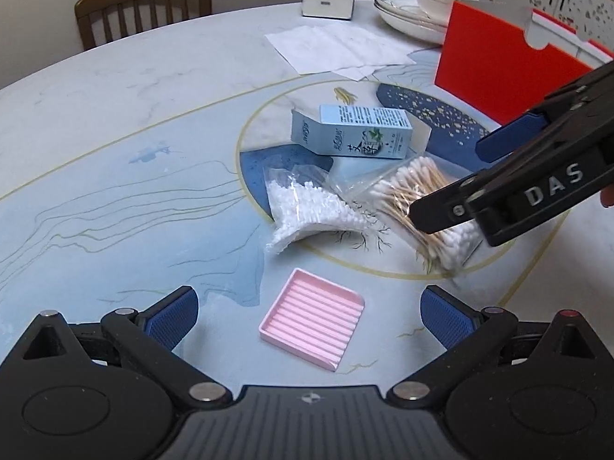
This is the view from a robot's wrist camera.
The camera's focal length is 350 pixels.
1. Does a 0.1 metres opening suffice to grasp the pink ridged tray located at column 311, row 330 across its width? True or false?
true
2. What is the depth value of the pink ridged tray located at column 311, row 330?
16.7 centimetres
